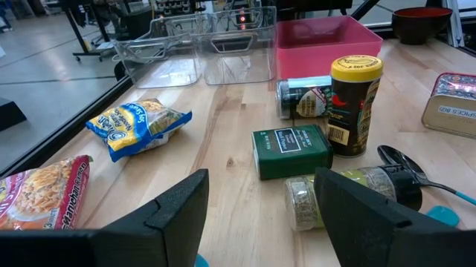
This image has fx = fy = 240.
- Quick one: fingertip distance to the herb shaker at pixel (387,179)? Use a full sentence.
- The gap from the gripper tips to the herb shaker at pixel (387,179) is around 14.2 cm.
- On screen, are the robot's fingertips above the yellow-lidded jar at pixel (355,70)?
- No.
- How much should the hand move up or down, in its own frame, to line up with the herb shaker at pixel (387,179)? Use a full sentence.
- The up/down move of the end effector in its own frame that lines it up with the herb shaker at pixel (387,179) is 4.5 cm down.
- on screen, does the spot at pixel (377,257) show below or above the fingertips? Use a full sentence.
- The spot at pixel (377,257) appears below the fingertips in the frame.
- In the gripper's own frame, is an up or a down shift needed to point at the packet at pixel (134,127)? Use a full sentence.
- In gripper coordinates, pointing straight at the packet at pixel (134,127) requires the gripper to move down.
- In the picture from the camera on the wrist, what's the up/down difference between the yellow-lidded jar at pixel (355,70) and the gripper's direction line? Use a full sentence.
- Viewed through the wrist-mounted camera, the yellow-lidded jar at pixel (355,70) is displaced vertically from the gripper's boresight by 3.7 cm up.
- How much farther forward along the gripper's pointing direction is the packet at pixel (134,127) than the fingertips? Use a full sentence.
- The approach depth from the fingertips to the packet at pixel (134,127) is about 21.8 cm.
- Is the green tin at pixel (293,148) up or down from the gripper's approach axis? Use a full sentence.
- In the gripper frame, the vertical direction toward the green tin at pixel (293,148) is down.
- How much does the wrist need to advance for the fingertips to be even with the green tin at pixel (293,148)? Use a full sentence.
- The gripper's remaining advance to be level with the green tin at pixel (293,148) is 14.4 cm.
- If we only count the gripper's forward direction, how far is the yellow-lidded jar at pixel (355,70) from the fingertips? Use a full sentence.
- The forward distance from the fingertips along the approach axis to the yellow-lidded jar at pixel (355,70) is 13.9 cm.
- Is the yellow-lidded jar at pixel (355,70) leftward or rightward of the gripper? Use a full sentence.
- From the hand's current position, the yellow-lidded jar at pixel (355,70) is to the right.
